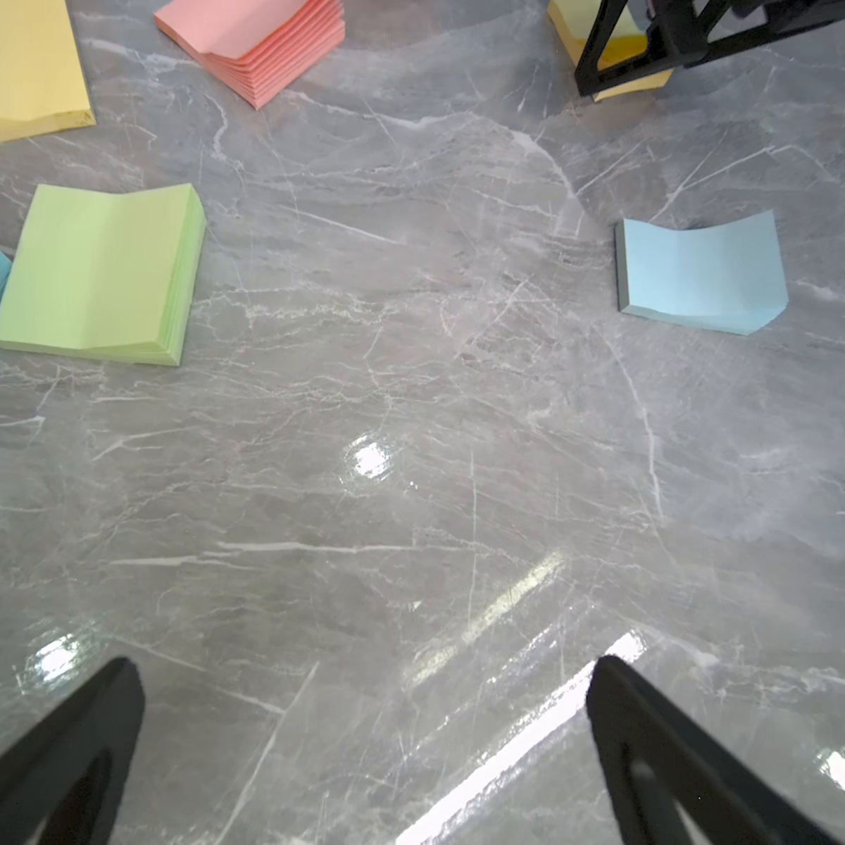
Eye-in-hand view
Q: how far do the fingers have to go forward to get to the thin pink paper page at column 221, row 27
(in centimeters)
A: 26.9 cm
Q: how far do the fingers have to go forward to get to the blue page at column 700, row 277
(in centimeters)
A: 20.0 cm
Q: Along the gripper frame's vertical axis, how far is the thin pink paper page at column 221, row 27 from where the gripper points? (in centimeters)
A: up 15.0 cm
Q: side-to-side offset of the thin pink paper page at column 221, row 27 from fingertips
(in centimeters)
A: left 8.3 cm
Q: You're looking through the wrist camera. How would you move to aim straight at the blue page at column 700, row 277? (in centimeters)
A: right 18.2 cm, then up 3.4 cm
